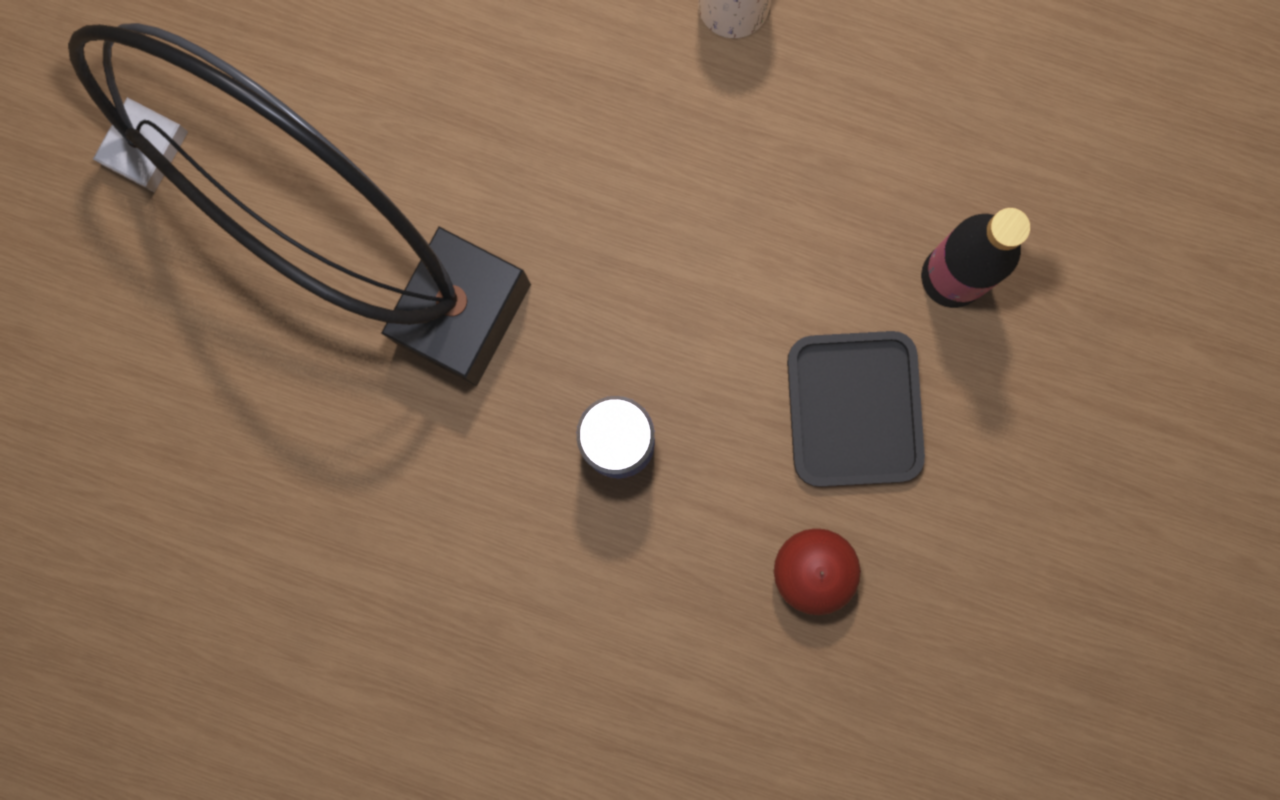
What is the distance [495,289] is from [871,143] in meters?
0.382

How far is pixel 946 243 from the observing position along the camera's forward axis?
1294mm

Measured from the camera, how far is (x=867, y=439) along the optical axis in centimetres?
139.8

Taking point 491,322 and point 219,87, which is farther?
point 491,322

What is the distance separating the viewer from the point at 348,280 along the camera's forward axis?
141.9 cm

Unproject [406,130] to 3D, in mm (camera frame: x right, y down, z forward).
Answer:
(-219, -253, 1431)

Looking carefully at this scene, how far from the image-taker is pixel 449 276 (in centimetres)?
133.3

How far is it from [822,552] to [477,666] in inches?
13.06

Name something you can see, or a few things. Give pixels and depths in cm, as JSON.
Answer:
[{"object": "can", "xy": [616, 436], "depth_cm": 128.2}]

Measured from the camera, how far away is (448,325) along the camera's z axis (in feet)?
4.361

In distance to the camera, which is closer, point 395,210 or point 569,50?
point 395,210

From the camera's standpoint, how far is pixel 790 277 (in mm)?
1414

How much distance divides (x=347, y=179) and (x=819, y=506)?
52.3 cm

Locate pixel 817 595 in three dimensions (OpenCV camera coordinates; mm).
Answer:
(154, 170, 1324)

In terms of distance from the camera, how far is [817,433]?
1399mm

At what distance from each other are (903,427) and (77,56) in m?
0.779

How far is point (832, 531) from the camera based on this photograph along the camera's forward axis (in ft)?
4.443
